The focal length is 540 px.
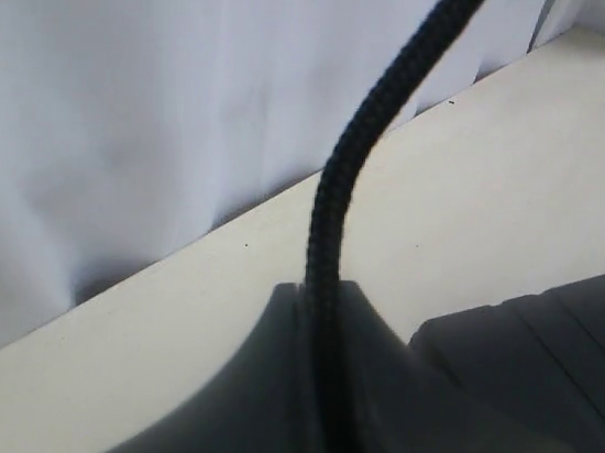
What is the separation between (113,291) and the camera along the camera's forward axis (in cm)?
41.0

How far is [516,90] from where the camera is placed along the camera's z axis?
75.2 cm

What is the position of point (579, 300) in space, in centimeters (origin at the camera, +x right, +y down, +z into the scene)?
(19.7, 5.3, 38.7)

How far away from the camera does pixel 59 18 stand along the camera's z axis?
25.5cm

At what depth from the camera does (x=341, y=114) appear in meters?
0.506

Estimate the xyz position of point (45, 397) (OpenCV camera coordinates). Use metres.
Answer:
(-0.158, 0.105, 0.347)

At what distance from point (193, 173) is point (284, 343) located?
1.021ft

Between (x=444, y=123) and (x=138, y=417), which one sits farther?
(x=444, y=123)

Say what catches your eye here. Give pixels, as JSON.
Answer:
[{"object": "cord", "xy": [373, 129]}]

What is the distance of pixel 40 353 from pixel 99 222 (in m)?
0.095

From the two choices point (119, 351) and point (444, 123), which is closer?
point (119, 351)

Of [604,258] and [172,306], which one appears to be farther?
[604,258]

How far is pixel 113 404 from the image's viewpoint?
34.9cm

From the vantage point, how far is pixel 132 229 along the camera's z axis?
384mm

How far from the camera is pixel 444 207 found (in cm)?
53.5

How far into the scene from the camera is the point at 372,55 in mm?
480

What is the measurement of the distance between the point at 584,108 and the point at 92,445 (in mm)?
720

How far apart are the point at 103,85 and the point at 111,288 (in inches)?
6.83
